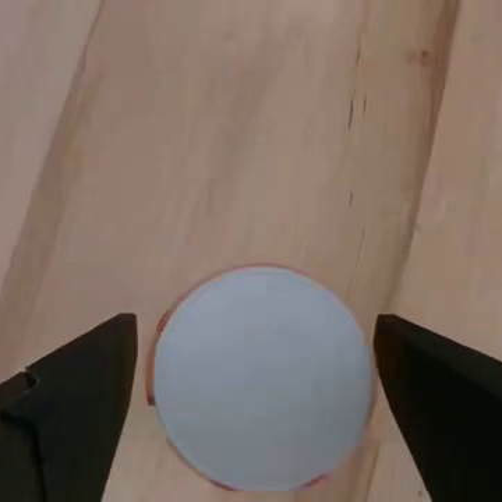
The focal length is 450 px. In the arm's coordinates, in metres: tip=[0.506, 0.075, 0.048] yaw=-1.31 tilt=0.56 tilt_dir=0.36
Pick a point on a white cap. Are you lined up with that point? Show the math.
White cap: pixel (261, 375)
Going straight down, the gripper lands at: (263, 331)
Error right in the picture ≈ -0.002 m
Error up in the picture ≈ -0.010 m
Picture right, in the arm's axes = (cos(yaw), sin(yaw)) = (cos(-1.31), sin(-1.31)) = (0.258, -0.966)
Picture up, in the arm's axes = (-sin(yaw), cos(yaw)) = (0.966, 0.258)
Move = error right × picture right + error up × picture up = -0.002 × (0.258, -0.966) + (-0.010) × (0.966, 0.258) = (-0.010, -0.001) m
Goal = tip + move = (0.506, 0.075) + (-0.010, -0.001) = (0.496, 0.074) m
Length of the move = √((-0.010)² + (-0.001)²) = 0.010 m
Lined up (within 0.02 m)? 0.010 < 0.02, so yes
